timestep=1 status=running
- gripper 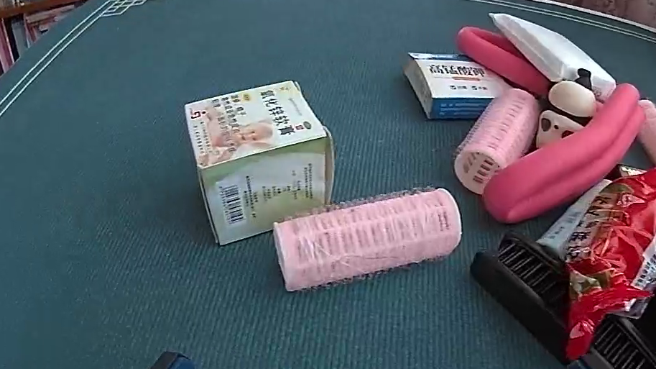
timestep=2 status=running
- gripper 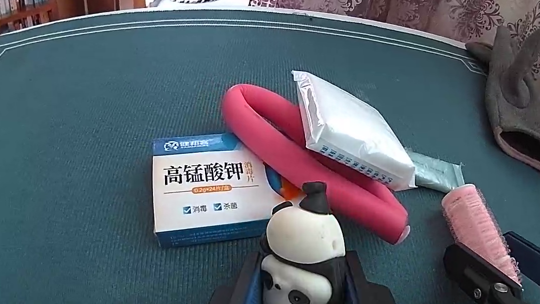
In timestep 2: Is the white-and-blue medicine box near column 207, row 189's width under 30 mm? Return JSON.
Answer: {"estimate": false}
